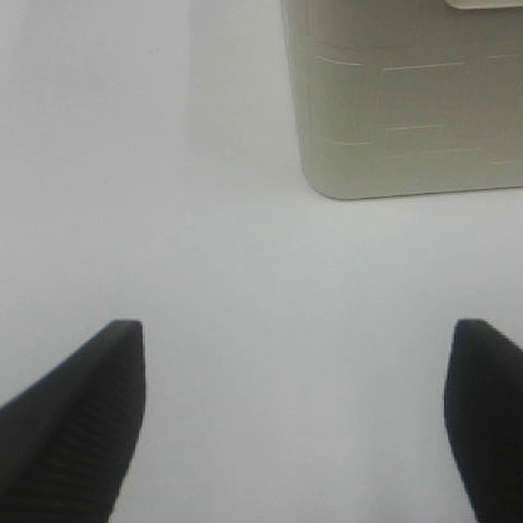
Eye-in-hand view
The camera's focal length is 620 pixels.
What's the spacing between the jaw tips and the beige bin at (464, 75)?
27.2 centimeters
